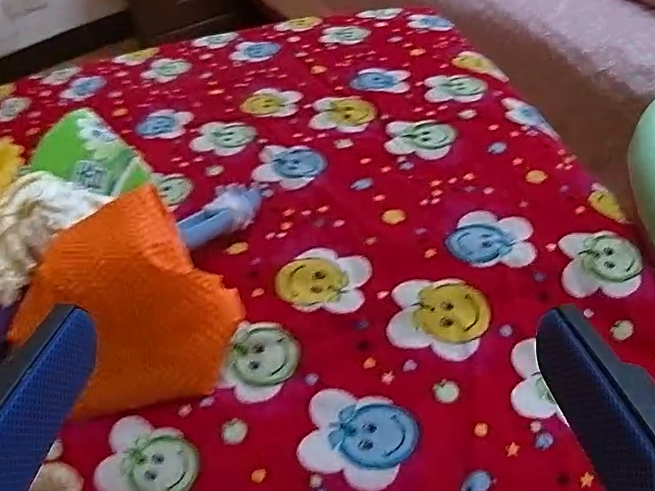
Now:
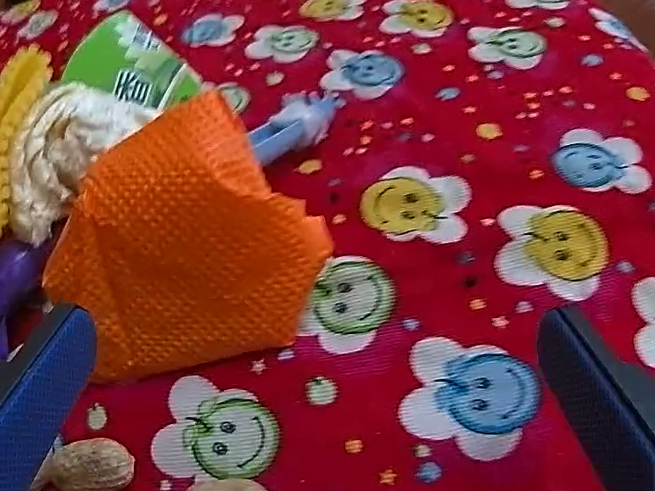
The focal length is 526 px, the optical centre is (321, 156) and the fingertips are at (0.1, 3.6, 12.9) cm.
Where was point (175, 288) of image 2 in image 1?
[117, 344]
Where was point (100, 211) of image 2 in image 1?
[58, 278]
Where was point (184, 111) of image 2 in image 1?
[124, 201]
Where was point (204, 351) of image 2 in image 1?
[141, 396]
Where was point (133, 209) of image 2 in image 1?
[84, 277]
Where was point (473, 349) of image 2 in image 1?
[362, 400]
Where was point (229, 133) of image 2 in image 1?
[158, 220]
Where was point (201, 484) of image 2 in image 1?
out of view
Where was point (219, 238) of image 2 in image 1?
[151, 304]
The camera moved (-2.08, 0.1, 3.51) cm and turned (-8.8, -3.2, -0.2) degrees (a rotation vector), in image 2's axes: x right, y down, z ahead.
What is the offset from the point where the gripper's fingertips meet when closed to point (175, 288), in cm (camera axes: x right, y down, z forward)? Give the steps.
In image 1: (117, 344)
Lens distortion: too large to triangulate
Estimated depth: about 14.2 cm
Right of the camera: about -4.2 cm
Down from the camera: about 3.8 cm
From the fingertips = (right, down, depth) - fingertips = (-4.2, 3.8, 14.2) - (0.1, 3.6, 12.9) = (-4.3, 0.2, 1.3) cm
Between the fingers? maybe
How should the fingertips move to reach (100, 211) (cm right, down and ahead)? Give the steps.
In image 1: (58, 278)
Lens distortion: too large to triangulate
Estimated depth: about 13.6 cm
Right of the camera: about -6.1 cm
Down from the camera: about 1.5 cm
From the fingertips = (right, down, depth) - fingertips = (-6.1, 1.5, 13.6) - (0.1, 3.6, 12.9) = (-6.2, -2.1, 0.7) cm
Between the fingers? no
